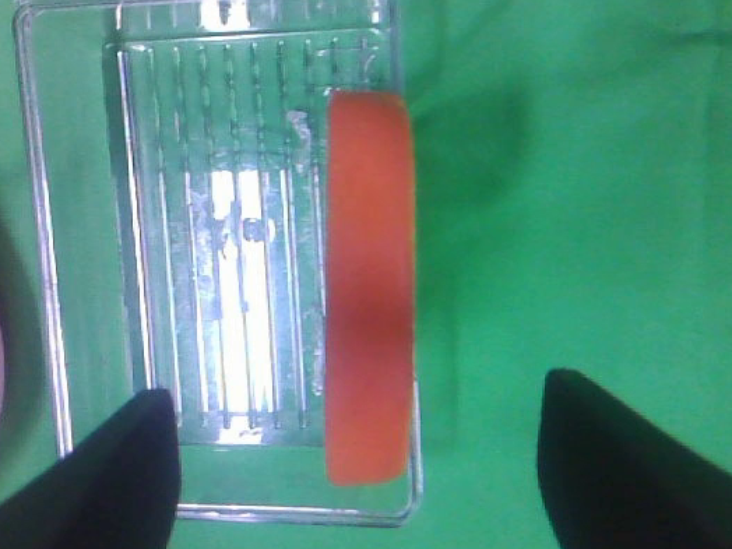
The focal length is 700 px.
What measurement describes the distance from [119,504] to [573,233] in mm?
224

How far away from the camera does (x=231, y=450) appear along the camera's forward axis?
1.008 feet

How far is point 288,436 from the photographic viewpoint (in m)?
0.303

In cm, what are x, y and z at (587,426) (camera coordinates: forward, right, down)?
(10.0, 3.1, 2.1)

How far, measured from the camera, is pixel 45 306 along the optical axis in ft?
0.995

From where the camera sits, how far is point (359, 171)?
6.16 inches

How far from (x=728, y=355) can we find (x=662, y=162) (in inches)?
3.15

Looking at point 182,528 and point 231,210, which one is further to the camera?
point 182,528

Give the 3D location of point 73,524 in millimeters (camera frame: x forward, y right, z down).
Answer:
(78, -33, 28)

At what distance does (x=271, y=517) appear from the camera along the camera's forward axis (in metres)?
0.310

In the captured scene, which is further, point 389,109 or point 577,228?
point 577,228

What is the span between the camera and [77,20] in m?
0.284

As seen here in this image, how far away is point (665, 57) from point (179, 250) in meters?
0.208

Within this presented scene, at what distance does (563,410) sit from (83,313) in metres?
0.247

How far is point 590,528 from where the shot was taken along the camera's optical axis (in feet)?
0.332

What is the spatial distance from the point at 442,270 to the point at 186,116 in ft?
0.407

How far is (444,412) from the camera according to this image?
29.5 cm

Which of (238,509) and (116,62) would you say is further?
(238,509)

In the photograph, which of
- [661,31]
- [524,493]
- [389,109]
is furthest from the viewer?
[524,493]

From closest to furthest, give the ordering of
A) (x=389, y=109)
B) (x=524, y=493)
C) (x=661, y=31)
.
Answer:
(x=389, y=109) < (x=661, y=31) < (x=524, y=493)

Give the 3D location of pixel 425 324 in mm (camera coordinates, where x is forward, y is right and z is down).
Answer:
(290, 25, 21)

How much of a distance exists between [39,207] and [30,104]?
4.4 cm

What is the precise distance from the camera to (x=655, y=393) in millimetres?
286
